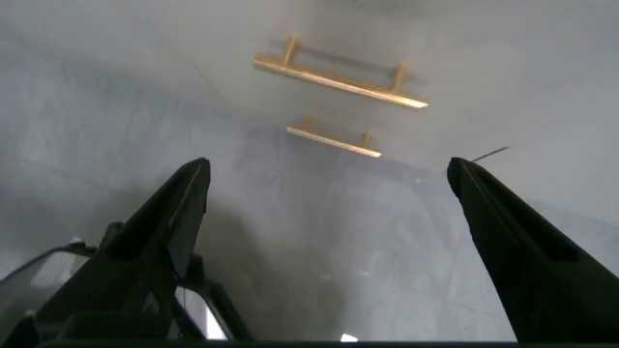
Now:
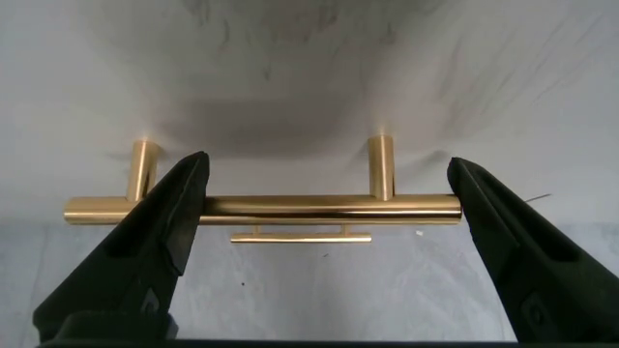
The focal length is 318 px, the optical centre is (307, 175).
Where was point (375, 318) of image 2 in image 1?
[364, 230]
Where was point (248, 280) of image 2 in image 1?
[278, 176]
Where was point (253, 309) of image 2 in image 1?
[277, 198]
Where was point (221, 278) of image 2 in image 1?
[259, 169]
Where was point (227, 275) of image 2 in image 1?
[264, 168]
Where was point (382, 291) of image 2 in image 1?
[375, 213]
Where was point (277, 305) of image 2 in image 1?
[295, 200]
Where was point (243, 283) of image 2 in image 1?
[274, 178]
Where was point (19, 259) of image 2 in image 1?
[115, 113]
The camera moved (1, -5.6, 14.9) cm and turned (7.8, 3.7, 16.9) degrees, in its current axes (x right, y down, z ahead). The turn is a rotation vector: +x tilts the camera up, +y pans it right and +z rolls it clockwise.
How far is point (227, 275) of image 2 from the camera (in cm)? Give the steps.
Match in image 1: (264, 168)
Lens distortion: small
Without the rotation = (264, 168) rotated by (-7.8, -3.7, -16.9) degrees = (249, 227)
Parallax in y = 227 - 275 = -48 px
Pixels from centre = 227 - 175 = 52 px
Depth = (focal length × move down - pixels from centre × move ahead) / parallax = (318 × (-5.6) - 52 × 14.9) / (-48) = (-1780.8 - 774.8) / (-48) = -2555.6 / (-48) = 53.2 cm
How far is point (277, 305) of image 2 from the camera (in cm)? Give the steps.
Match in image 1: (295, 200)
Lens distortion: small
Without the rotation = (295, 200) rotated by (-7.8, -3.7, -16.9) degrees = (289, 249)
Parallax in y = 249 - 305 = -56 px
Pixels from centre = 249 - 175 = 74 px
Depth = (focal length × move down - pixels from centre × move ahead) / parallax = (318 × (-5.6) - 74 × 14.9) / (-56) = (-1780.8 - 1102.6) / (-56) = -2883.4 / (-56) = 51.5 cm
